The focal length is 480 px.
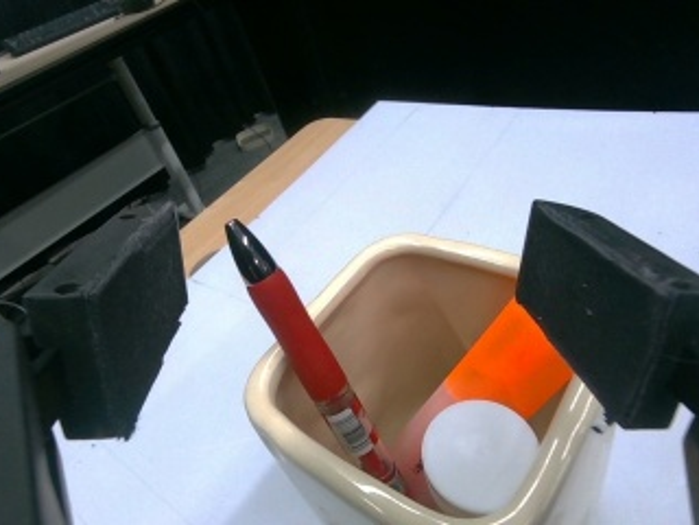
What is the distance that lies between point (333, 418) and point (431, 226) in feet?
0.73

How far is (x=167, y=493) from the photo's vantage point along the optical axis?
0.23 metres

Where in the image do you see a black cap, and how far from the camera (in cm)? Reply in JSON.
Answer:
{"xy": [252, 254], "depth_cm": 11.8}

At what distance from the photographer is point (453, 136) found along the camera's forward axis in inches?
16.50

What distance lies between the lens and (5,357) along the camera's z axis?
0.06 meters

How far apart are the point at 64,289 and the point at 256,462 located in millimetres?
185

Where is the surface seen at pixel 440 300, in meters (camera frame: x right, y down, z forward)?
(0.032, 0.014, 0.169)

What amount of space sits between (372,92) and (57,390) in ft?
3.83

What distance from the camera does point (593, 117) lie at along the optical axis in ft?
1.27

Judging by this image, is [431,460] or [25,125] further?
[25,125]

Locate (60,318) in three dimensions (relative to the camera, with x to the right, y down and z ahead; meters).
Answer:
(-0.043, 0.008, 0.069)

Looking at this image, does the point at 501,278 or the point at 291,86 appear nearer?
the point at 501,278

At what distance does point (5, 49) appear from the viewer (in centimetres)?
126.9

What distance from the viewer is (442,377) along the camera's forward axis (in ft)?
0.62

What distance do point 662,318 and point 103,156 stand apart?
5.643 ft

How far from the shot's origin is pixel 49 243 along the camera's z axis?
4.785 feet

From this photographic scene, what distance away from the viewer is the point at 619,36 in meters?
0.77
